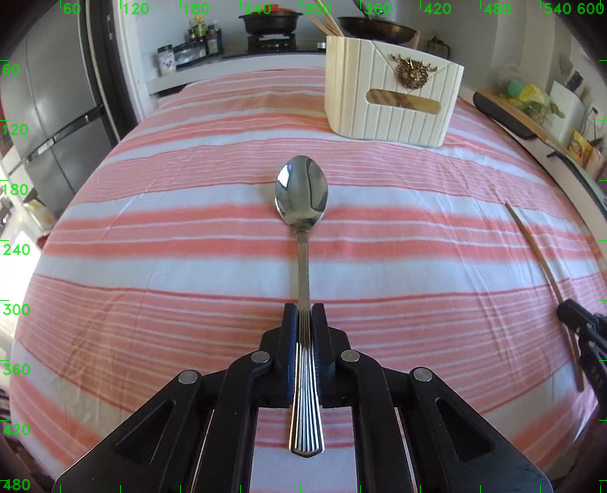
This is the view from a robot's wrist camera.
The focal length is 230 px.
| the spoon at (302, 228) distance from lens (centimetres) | 16.1 |
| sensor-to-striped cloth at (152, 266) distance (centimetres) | 14.4 |
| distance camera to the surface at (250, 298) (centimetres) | 13.2 |
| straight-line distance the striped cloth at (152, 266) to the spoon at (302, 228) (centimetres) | 11.3 |
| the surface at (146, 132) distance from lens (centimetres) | 29.6 |
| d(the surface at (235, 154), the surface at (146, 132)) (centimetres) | 22.8 |
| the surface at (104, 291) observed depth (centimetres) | 12.9 |
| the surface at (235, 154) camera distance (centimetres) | 22.7 |
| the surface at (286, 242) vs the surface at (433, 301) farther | surface at (286, 242) |
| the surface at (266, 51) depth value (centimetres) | 58.2 |
